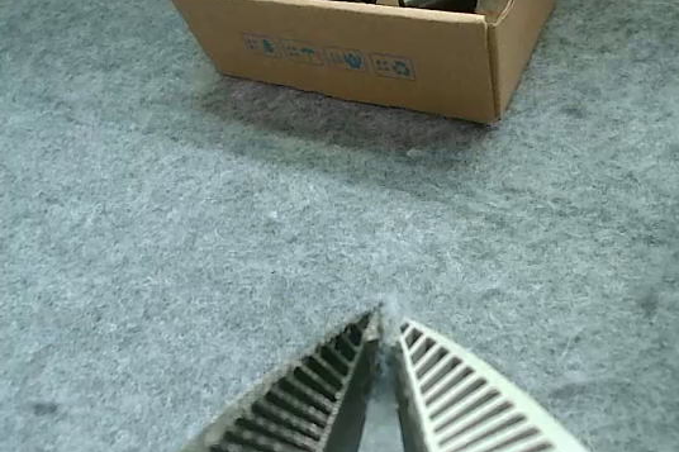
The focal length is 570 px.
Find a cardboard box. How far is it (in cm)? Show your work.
Pixel: (229, 23)
Endpoints: (188, 25), (544, 25)
Size in pixels = 544 - 188 = 356 px
True size ≈ 16.1 cm
Distance = focal length * true size / size in pixels = 570 * 16.1 / 356 = 25.8 cm
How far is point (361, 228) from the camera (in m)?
0.222
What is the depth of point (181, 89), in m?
0.291
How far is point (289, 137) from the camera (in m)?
0.257
